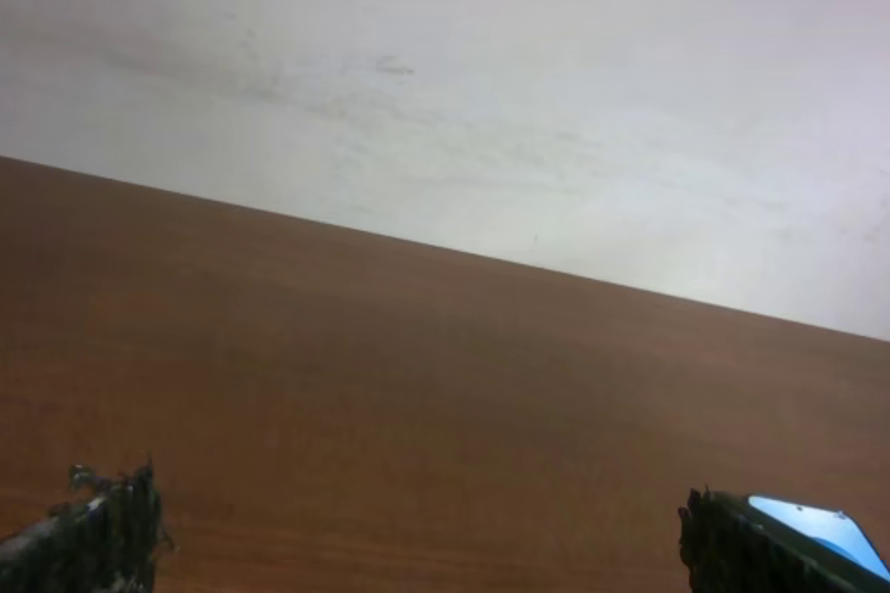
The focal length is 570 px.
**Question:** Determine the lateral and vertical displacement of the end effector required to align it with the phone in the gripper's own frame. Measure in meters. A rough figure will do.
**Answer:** right: 0.25 m, down: 0.21 m

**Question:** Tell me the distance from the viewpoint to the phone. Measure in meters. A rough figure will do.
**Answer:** 0.36 m

